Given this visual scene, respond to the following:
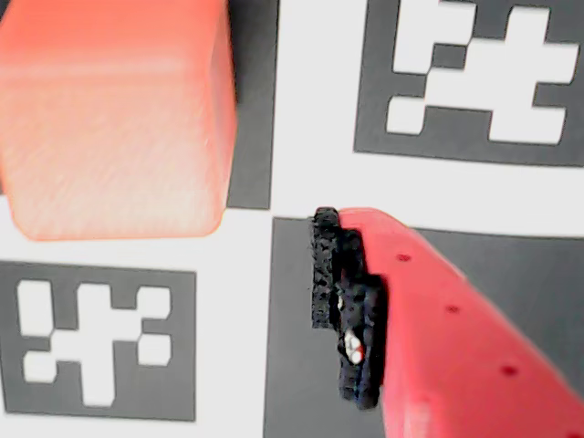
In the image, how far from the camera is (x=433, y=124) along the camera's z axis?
9.12 inches

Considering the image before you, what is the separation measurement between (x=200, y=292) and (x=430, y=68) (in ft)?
0.426

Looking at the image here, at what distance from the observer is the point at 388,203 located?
0.245m

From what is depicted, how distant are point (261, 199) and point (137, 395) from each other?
11.4 centimetres

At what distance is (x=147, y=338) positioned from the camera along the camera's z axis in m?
0.262

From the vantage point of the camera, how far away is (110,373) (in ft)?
0.890

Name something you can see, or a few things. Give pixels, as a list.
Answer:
- orange cube (114, 119)

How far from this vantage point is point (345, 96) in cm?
22.9

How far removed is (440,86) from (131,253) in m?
0.140

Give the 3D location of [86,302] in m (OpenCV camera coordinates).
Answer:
(-0.098, 0.038, 0.255)

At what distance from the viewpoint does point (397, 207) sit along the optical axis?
0.806 ft

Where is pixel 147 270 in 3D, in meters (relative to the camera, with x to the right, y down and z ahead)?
(-0.069, 0.023, 0.247)

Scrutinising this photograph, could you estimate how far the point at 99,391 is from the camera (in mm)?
276

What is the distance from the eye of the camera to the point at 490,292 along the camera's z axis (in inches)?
10.32
